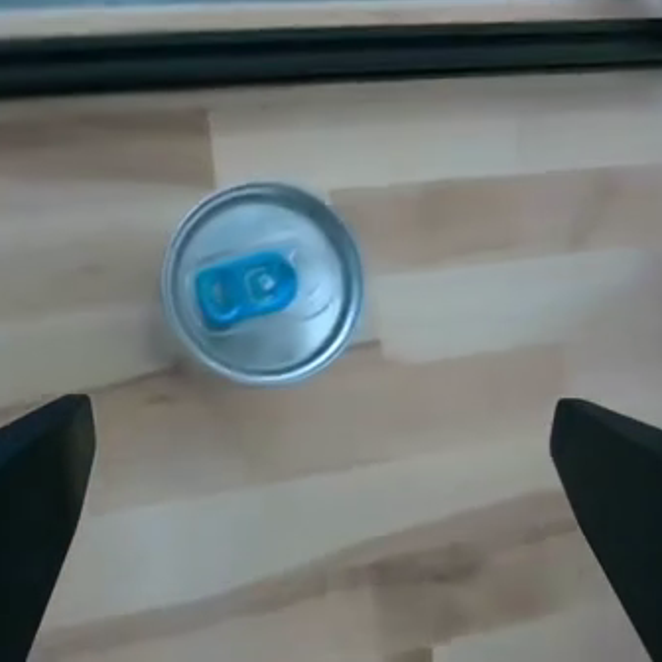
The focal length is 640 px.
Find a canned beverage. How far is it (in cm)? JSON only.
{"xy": [264, 266], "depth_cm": 16.2}
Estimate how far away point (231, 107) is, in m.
0.31
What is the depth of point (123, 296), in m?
0.29
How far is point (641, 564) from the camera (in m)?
0.09
